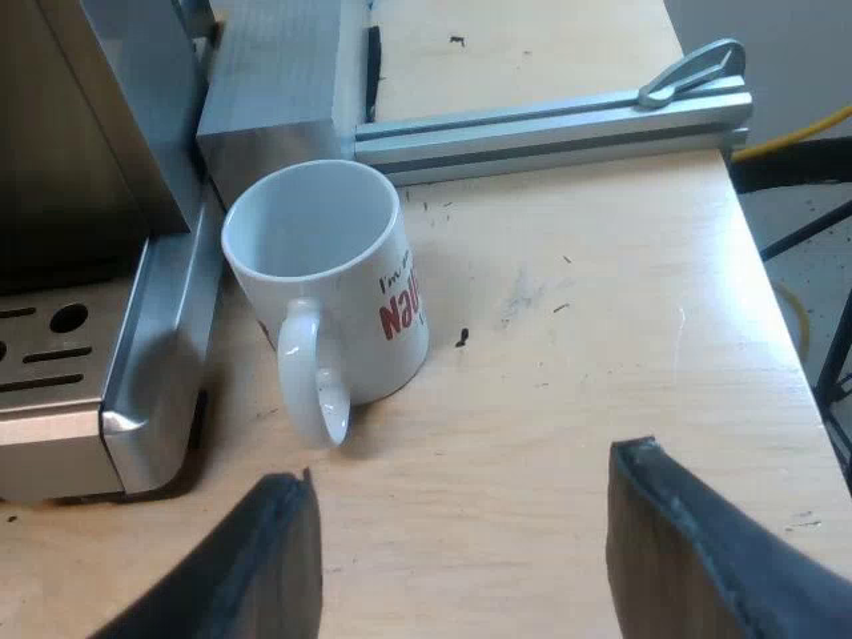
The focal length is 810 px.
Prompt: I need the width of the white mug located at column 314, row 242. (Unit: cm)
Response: approximately 7.4cm

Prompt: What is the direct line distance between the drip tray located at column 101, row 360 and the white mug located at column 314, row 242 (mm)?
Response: approximately 117mm

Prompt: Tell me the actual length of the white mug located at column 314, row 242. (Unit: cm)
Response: approximately 12.0cm

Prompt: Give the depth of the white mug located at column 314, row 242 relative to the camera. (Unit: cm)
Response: approximately 42.0cm

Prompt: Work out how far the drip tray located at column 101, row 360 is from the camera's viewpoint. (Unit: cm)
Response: approximately 37.7cm

